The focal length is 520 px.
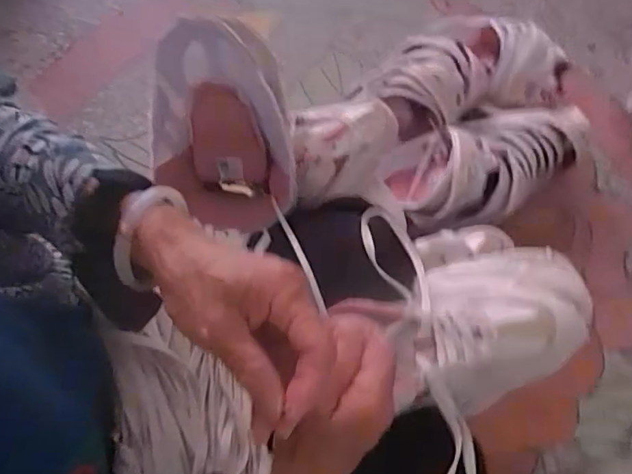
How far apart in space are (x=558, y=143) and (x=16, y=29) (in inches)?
42.10

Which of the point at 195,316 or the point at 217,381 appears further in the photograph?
the point at 217,381

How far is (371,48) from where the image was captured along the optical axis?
3.826 feet

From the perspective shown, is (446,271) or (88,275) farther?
(446,271)

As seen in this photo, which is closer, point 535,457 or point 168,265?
point 168,265

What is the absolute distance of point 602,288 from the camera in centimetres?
101.8

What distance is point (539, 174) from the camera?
983 millimetres

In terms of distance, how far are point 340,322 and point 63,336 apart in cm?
19.3

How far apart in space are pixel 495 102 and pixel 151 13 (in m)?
0.728

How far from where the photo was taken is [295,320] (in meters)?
0.266

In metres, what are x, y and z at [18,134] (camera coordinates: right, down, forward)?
(-0.195, -0.067, 0.335)

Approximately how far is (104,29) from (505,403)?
1.073m

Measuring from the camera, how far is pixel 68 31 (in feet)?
3.411

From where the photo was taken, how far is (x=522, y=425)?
939 millimetres

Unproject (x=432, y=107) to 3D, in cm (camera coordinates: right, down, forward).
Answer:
(19.4, -21.8, 88.0)

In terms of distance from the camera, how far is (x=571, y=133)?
39.87 inches

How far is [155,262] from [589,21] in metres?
1.389

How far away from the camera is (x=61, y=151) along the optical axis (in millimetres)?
328

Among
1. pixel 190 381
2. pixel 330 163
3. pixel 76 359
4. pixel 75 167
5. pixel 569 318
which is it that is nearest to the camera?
pixel 75 167

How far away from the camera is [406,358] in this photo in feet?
1.389

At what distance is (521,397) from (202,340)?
2.839ft

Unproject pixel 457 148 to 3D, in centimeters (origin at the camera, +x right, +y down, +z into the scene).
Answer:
(23.5, -14.8, 87.8)

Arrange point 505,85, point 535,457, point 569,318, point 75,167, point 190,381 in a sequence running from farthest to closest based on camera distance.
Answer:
point 505,85 > point 535,457 > point 569,318 > point 190,381 > point 75,167
